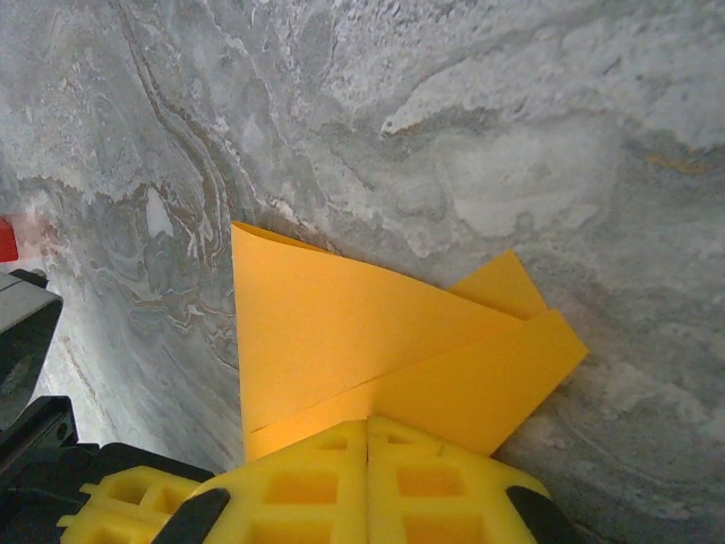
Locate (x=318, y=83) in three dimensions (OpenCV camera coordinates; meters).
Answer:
(-0.009, -0.038, 0.087)

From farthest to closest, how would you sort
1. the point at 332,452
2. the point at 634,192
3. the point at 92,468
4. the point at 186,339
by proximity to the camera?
the point at 186,339 → the point at 92,468 → the point at 332,452 → the point at 634,192

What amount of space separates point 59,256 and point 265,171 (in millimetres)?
241

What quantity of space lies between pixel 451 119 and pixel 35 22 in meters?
0.25

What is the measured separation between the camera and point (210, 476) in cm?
15.0

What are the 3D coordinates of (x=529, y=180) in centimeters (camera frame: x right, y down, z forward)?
(2.3, -1.3, 6.2)

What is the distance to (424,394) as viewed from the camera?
8.2cm

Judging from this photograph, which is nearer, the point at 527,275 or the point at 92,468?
the point at 527,275

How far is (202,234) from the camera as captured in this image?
13.4 cm

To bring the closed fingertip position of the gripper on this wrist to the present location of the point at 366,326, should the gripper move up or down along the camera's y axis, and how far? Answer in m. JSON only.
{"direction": "up", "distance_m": 0.024}

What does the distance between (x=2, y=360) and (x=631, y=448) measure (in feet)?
0.43

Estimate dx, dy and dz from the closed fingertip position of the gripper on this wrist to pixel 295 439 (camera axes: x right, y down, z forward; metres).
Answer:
(-0.019, 0.009, 0.023)

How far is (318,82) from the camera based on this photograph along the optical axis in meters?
0.09

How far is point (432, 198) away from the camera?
0.243 feet

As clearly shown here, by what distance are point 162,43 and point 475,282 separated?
11.9cm

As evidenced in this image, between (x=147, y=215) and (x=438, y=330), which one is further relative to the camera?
(x=147, y=215)

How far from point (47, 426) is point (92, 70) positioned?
13.7cm

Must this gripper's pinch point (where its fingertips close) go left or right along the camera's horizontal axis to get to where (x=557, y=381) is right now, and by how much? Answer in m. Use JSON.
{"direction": "right", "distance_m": 0.027}

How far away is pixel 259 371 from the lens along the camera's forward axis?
0.12m

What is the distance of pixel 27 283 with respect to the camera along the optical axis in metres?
0.11

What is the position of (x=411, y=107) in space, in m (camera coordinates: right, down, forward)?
(0.008, -0.027, 0.073)

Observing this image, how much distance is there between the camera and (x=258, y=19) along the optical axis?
96 mm

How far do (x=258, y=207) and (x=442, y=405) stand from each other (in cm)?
6.5

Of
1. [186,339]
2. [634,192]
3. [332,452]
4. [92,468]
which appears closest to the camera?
[634,192]

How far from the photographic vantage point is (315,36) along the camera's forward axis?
0.09 metres

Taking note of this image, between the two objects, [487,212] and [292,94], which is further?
[292,94]

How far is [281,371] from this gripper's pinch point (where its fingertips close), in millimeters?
32
